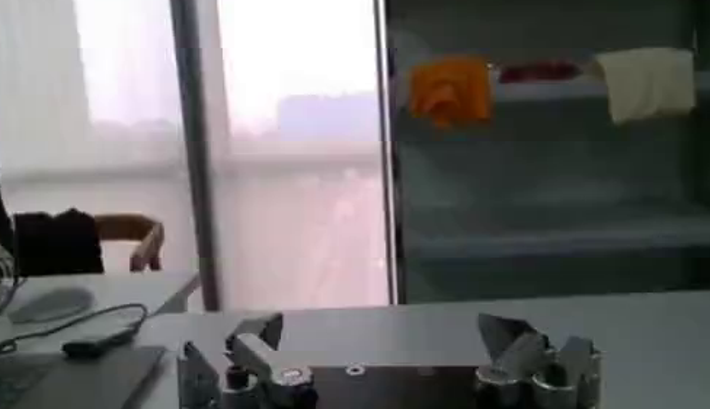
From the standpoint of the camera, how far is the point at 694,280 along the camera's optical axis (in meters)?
1.48

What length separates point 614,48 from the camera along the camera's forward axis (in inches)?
57.02

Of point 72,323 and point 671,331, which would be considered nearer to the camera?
point 671,331

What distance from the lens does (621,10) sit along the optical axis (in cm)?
142.9

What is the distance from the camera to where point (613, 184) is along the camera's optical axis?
58.35 inches

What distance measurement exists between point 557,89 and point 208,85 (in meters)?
1.18

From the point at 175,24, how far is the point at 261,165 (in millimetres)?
576

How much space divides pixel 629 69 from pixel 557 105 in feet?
1.21

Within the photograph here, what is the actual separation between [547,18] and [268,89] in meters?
0.94

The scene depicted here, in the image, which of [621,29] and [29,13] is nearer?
[621,29]

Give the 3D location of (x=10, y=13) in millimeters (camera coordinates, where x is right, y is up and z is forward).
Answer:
(-1256, 696, 1729)

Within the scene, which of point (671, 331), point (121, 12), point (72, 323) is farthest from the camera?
point (121, 12)

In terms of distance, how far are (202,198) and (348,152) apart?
1.856 feet

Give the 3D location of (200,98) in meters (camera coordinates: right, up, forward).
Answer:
(-0.561, 0.384, 1.731)

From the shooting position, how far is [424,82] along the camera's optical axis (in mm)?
1094

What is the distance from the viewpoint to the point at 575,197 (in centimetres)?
149.2

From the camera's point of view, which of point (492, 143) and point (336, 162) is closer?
point (492, 143)

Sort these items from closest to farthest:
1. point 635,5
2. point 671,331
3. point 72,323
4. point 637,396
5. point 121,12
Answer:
point 637,396 → point 671,331 → point 72,323 → point 635,5 → point 121,12

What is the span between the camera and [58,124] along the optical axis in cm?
178.7

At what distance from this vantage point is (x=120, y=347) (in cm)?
53.0

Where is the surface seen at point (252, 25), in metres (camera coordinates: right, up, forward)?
(-0.359, 0.626, 1.674)

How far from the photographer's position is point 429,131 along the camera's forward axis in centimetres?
147.2

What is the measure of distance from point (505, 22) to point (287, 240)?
40.94 inches
